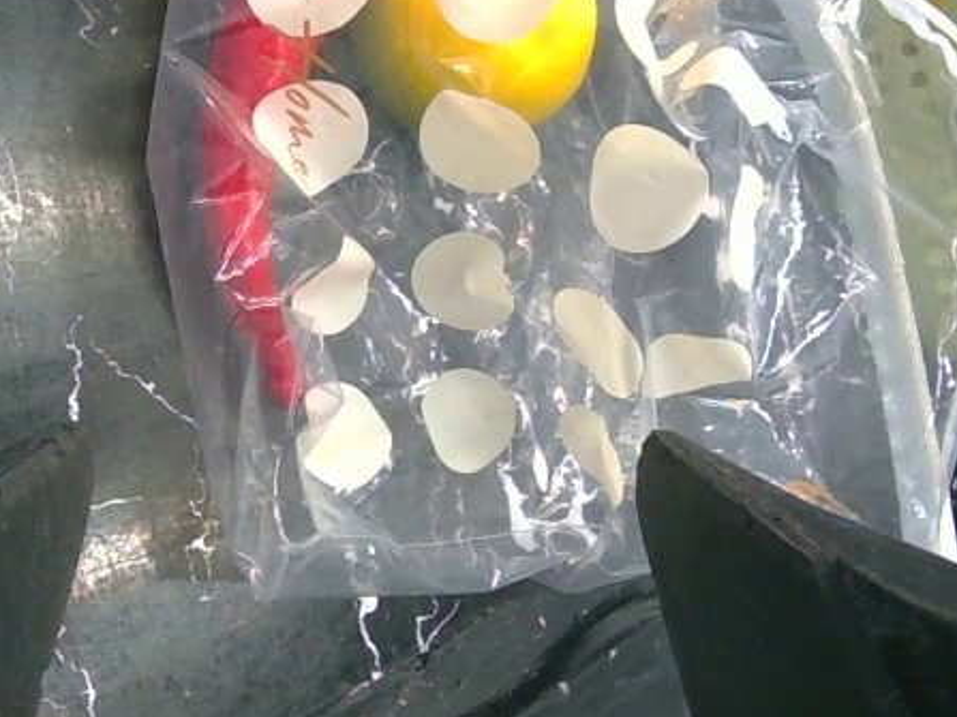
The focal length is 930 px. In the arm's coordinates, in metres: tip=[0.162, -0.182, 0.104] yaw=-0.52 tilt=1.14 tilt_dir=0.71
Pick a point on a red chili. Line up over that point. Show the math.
Red chili: at (262, 60)
Going straight down, the gripper lands at: (130, 458)
Error right in the image: about 0.006 m
Error up in the image: about 0.085 m
Image right, in the arm's axes = (cos(yaw), sin(yaw)) = (cos(-0.52), sin(-0.52)) = (0.868, -0.497)
Image up, in the arm's axes = (-sin(yaw), cos(yaw)) = (0.497, 0.868)
Move = error right * image right + error up * image up = 0.006 * (0.868, -0.497) + 0.085 * (0.497, 0.868) = (0.047, 0.071) m
Goal = tip + move = (0.162, -0.182) + (0.047, 0.071) = (0.209, -0.111) m
Length of the move = sqrt(0.047^2 + 0.071^2) = 0.085 m
Lined up before the move (within 0.02 m)? 0.085 >= 0.02, so no
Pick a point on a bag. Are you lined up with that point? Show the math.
Bag: at (570, 210)
Going straight down, the gripper lands at: (130, 458)
Error right in the image: about 0.075 m
Error up in the image: about 0.058 m
Image right, in the arm's axes = (cos(yaw), sin(yaw)) = (cos(-0.52), sin(-0.52)) = (0.868, -0.497)
Image up, in the arm's axes = (-sin(yaw), cos(yaw)) = (0.497, 0.868)
Move = error right * image right + error up * image up = 0.075 * (0.868, -0.497) + 0.058 * (0.497, 0.868) = (0.094, 0.013) m
Goal = tip + move = (0.162, -0.182) + (0.094, 0.013) = (0.256, -0.169) m
Length of the move = sqrt(0.094^2 + 0.013^2) = 0.095 m
Lined up (within 0.02 m)? 0.095 >= 0.02, so no
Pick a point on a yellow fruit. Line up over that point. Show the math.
Yellow fruit: at (476, 24)
Going straight down, the gripper lands at: (130, 458)
Error right in the image: about 0.042 m
Error up in the image: about 0.093 m
Image right, in the arm's axes = (cos(yaw), sin(yaw)) = (cos(-0.52), sin(-0.52)) = (0.868, -0.497)
Image up, in the arm's axes = (-sin(yaw), cos(yaw)) = (0.497, 0.868)
Move = error right * image right + error up * image up = 0.042 * (0.868, -0.497) + 0.093 * (0.497, 0.868) = (0.083, 0.060) m
Goal = tip + move = (0.162, -0.182) + (0.083, 0.060) = (0.245, -0.122) m
Length of the move = sqrt(0.083^2 + 0.060^2) = 0.102 m
Lined up before the move (within 0.02 m)? 0.102 >= 0.02, so no
